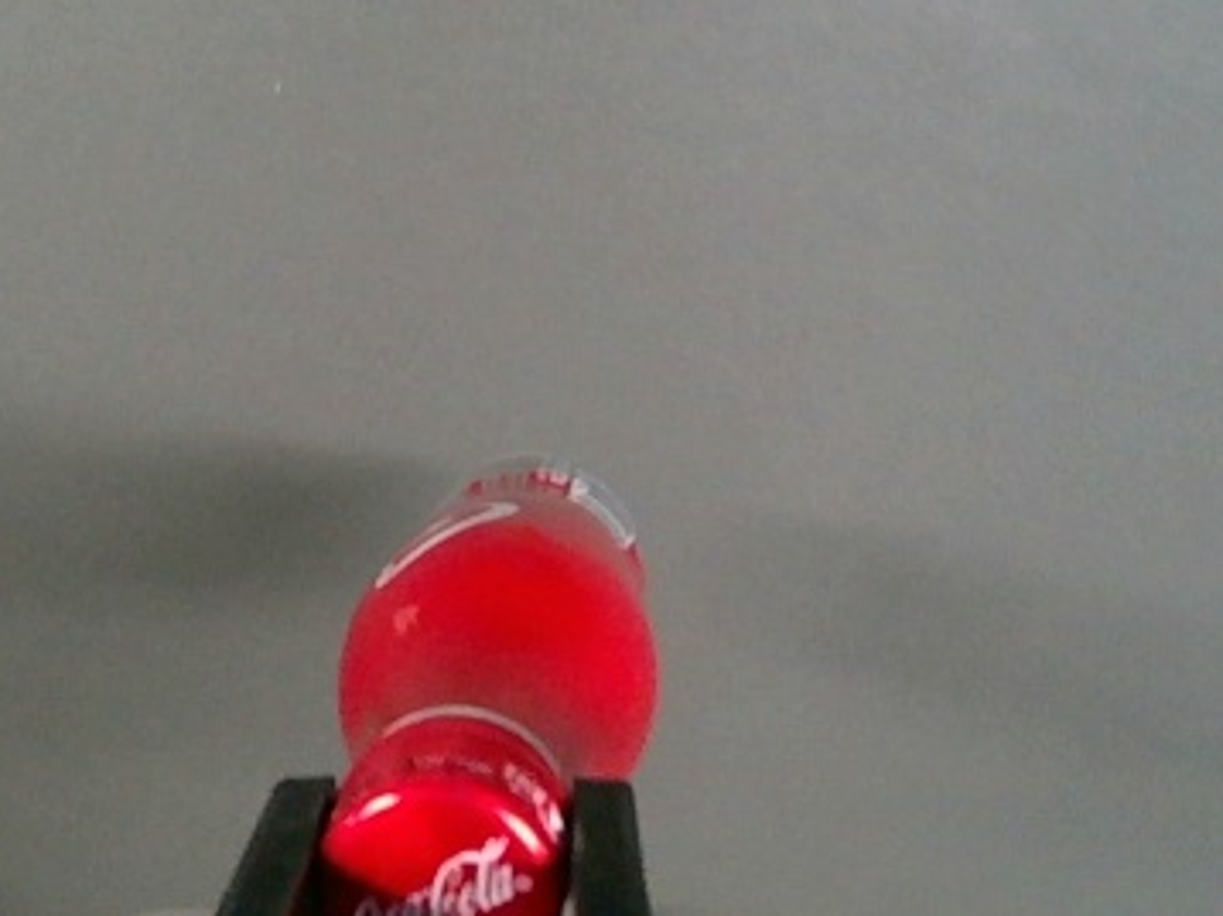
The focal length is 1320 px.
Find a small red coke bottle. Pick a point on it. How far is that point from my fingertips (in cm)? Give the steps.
Where the fingertips would meet: pixel (435, 854), depth ~ 15.5 cm
Small red coke bottle: pixel (497, 647), depth ~ 18.3 cm
Forward = object depth - fingertip depth = 18.3 - 15.5 = 2.8 cm
Right of the fingertips ~ 0.7 cm
Down from the fingertips ~ -1.9 cm
Total distance = sqrt(forward**2 + right**2 + down**2) = sqrt(2.8**2 + 0.7**2 + (-1.9)**2) = 3.5 cm
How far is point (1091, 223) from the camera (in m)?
0.481
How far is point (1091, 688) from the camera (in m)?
0.519
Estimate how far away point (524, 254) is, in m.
0.478
